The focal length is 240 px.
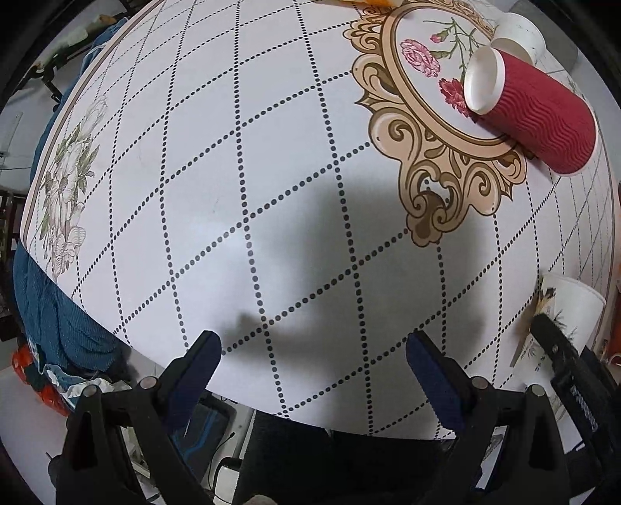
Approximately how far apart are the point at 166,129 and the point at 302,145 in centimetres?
10.3

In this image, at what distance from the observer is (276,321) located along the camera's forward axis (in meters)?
0.14

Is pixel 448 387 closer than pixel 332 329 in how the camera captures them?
Yes

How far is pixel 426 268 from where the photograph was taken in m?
0.14

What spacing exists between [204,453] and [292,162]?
1.22m

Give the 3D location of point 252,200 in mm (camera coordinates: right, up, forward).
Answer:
(-35, 37, 132)

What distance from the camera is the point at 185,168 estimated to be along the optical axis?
0.426 ft

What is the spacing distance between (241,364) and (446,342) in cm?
13.7

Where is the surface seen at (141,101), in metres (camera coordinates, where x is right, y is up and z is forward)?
(-0.145, 0.137, 0.126)

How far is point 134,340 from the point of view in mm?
134

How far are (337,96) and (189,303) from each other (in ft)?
0.54

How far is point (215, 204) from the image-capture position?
13.1cm

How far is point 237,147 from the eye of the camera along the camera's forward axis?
130mm

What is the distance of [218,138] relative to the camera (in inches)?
5.09

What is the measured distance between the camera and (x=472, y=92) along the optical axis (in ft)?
0.39

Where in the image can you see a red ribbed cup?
[539, 116]

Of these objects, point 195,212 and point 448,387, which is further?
point 195,212
